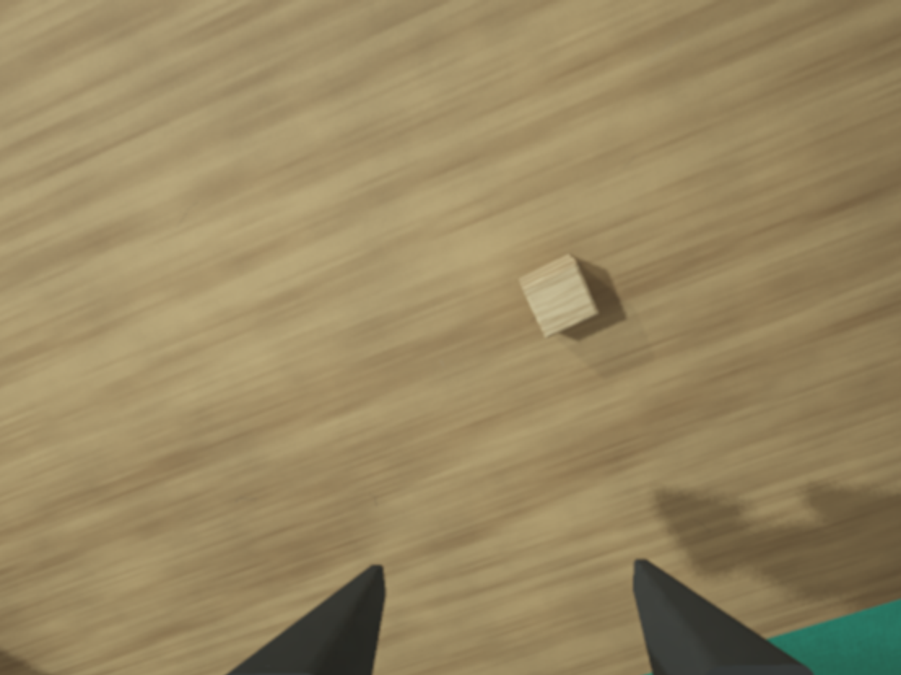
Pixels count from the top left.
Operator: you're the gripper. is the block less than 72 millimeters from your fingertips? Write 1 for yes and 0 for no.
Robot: 0
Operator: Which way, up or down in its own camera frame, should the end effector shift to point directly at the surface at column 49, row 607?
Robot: down
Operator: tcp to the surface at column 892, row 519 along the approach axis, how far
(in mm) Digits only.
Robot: 155
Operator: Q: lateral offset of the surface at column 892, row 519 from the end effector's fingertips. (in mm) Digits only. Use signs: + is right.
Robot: 217
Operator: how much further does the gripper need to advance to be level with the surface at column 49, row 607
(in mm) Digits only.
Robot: 142
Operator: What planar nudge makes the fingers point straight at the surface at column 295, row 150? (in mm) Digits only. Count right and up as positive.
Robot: (-91, 107)
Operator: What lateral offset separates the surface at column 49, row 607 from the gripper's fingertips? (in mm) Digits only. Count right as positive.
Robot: -261
